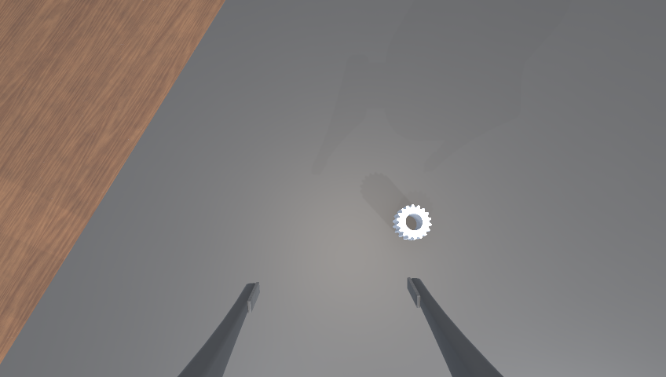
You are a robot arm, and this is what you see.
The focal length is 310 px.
the depth at the gear located at (x=419, y=221) in millimeters? Just the number. 253
What's the distance between the spot at (x=321, y=193) and the gear located at (x=419, y=221) in millimeters? Just the number. 84
How far does the camera sit from the spot at (x=334, y=64) in millimeters? Just the number. 292
What's the as-the-crow-flies distance from the spot at (x=101, y=149) to the spot at (x=89, y=123) in millimeters? Just the number. 117
Is distance camera to the spot at (x=71, y=23) smaller than 2000 mm? Write 1 for yes and 0 for no. 1
What's the as-the-crow-flies distance from the spot at (x=334, y=64) to the spot at (x=518, y=20) in millimeters? Just the number. 182
Need depth of the spot at (x=518, y=20) from the camera. In millimeters, please. Just the number. 301
